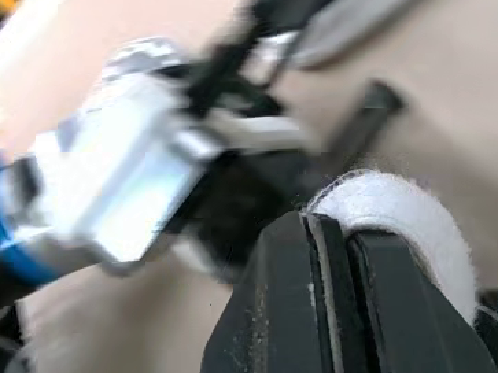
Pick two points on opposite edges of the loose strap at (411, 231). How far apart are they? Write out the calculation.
Physical size ≈ 3.3 cm
Endpoints: (339, 179), (476, 277)
Size in the image = √((476 - 339)² + (277 - 179)²) = 168 px
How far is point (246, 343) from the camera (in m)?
0.06
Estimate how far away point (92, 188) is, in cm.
15.4
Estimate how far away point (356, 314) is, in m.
0.07
